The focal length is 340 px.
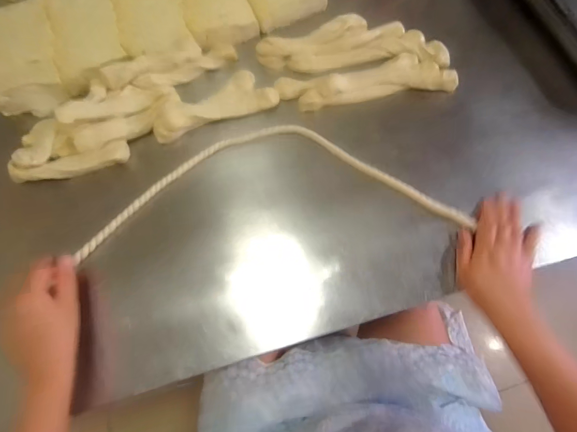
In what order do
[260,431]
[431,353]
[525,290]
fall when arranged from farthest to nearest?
[431,353] > [260,431] > [525,290]

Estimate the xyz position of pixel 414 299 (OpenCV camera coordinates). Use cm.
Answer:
(16.3, 10.8, 42.6)

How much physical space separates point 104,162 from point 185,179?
117 mm

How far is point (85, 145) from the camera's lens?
498 mm

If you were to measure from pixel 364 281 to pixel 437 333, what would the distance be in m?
0.292

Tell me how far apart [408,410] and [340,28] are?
1.960ft

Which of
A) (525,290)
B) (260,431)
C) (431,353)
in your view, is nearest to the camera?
(525,290)

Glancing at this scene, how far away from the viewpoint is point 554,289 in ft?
4.054

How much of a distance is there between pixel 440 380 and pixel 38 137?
697 mm

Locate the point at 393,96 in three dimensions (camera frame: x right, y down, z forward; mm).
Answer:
(159, -179, 508)

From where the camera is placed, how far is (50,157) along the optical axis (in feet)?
1.648

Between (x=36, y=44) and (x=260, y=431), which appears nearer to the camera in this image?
(x=260, y=431)

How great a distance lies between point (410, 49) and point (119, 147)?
46.5 centimetres

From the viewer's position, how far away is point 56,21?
568 millimetres

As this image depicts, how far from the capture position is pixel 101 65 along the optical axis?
0.522 metres

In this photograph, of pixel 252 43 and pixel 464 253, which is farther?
pixel 252 43

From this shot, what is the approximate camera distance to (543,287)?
1.259 m

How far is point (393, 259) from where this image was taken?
44.2 cm

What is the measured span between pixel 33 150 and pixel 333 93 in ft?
1.418

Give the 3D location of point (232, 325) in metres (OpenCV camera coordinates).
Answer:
(-0.070, 0.140, 0.431)

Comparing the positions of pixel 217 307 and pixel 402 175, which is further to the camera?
pixel 402 175

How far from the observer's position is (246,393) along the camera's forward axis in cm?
50.0

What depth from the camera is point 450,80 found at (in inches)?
19.91
